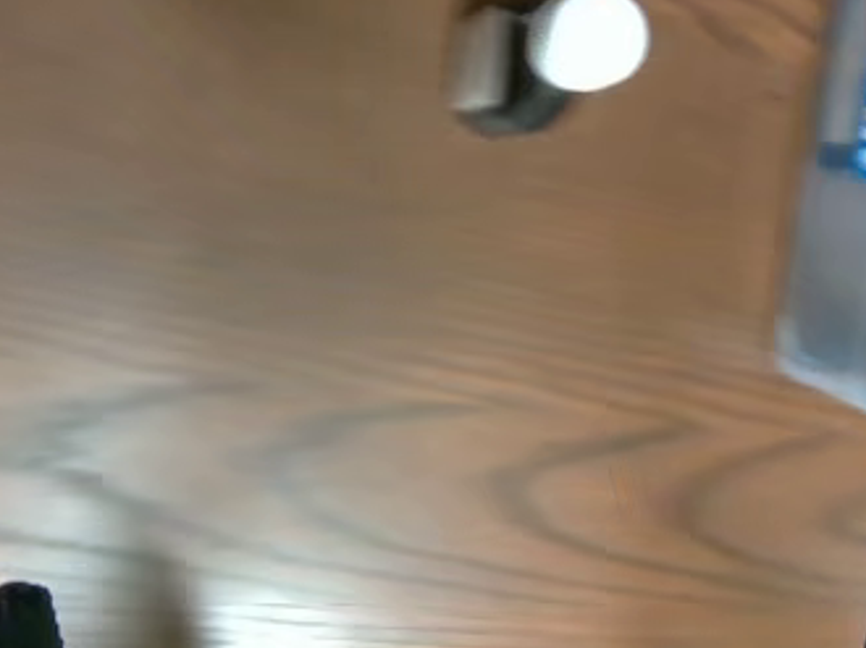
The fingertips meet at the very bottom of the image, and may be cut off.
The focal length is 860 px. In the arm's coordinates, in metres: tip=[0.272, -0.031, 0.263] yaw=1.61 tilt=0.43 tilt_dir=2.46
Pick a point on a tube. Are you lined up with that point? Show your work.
Tube: at (547, 51)
Spot straight below the gripper: (252, 312)
Error right in the image ≈ 0.085 m
Error up in the image ≈ 0.094 m
Image right, in the arm's axes = (cos(yaw), sin(yaw)) = (cos(1.61), sin(1.61)) = (-0.039, 0.999)
Image up, in the arm's axes = (-sin(yaw), cos(yaw)) = (-0.999, -0.039)
Move = error right * image right + error up * image up = 0.085 * (-0.039, 0.999) + 0.094 * (-0.999, -0.039) = (-0.097, 0.081) m
Goal = tip + move = (0.272, -0.031) + (-0.097, 0.081) = (0.175, 0.050) m
Distance to move = sqrt((-0.097)^2 + 0.081^2) = 0.126 m
Lined up (within 0.02 m)? 0.126 >= 0.02, so no
